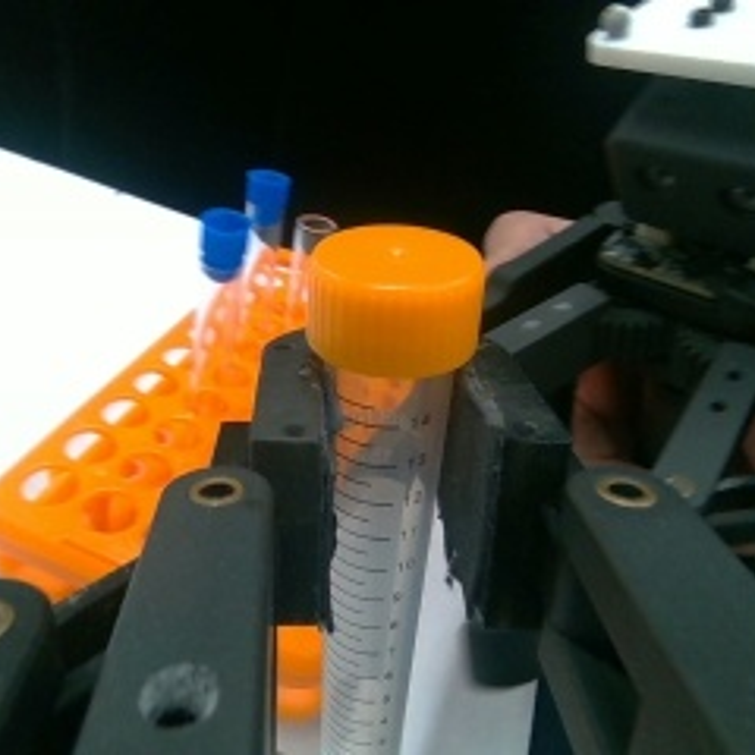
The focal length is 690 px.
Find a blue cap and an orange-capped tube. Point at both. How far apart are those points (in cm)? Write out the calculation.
Blue cap: pixel (221, 221), depth ≈ 22.1 cm
Orange-capped tube: pixel (394, 275), depth ≈ 8.0 cm
Difference in the image plane ≈ 5.4 cm
Depth difference = 22.1 - 8.0 = 14.1 cm
Total distance = √(difference in the image plane² + depth difference²) = √(5.4² + 14.1²) = 15.1 cm
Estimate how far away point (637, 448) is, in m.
0.206
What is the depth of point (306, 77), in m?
1.054
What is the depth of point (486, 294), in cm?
18.6
